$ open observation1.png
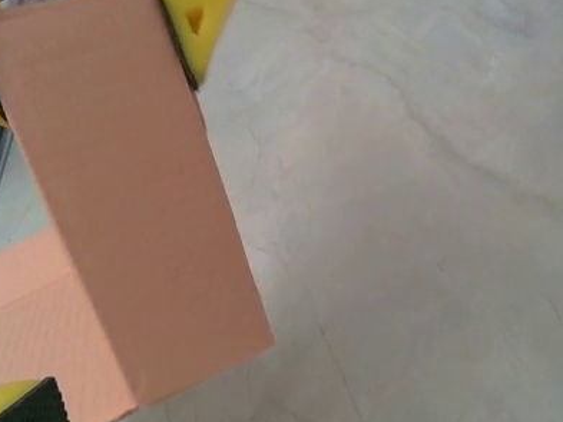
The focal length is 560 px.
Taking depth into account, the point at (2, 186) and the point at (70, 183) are 41.1 centimetres apart.
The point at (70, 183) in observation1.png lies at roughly 13.3 centimetres from the camera.
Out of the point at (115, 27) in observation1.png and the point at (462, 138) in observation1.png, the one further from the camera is the point at (462, 138) in observation1.png.
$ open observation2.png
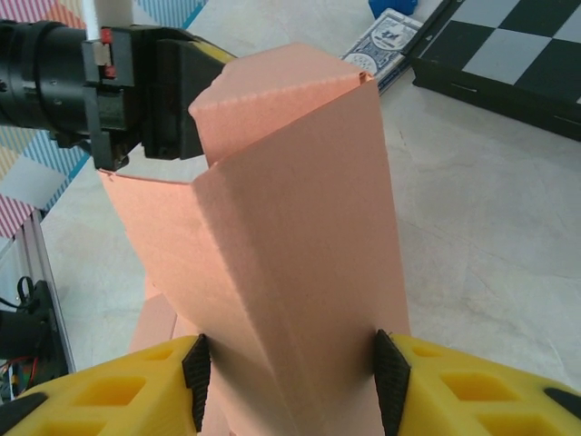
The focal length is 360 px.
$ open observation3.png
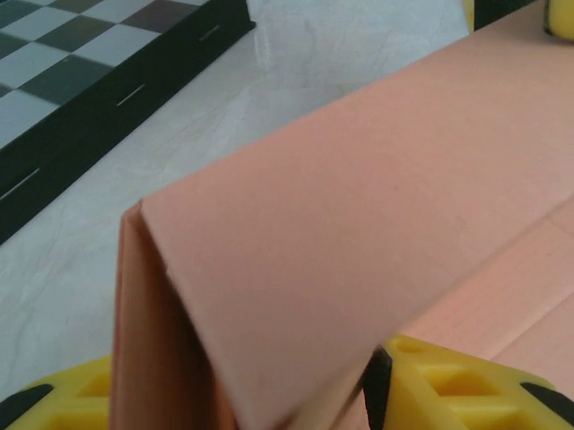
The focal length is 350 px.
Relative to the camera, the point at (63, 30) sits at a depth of 23.4 centimetres.
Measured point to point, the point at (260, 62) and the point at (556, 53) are 21.9 centimetres apart.
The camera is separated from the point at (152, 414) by 5.6 centimetres.
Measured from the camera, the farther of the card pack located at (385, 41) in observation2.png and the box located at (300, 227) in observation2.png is the card pack.
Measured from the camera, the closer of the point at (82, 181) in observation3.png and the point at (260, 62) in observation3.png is the point at (82, 181) in observation3.png.
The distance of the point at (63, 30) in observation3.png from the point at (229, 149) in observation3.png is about 14.7 centimetres.
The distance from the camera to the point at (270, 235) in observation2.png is 6.5 centimetres.
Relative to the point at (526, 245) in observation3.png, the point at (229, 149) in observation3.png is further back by 5.6 centimetres.
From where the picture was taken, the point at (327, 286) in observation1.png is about 34.7 centimetres away.
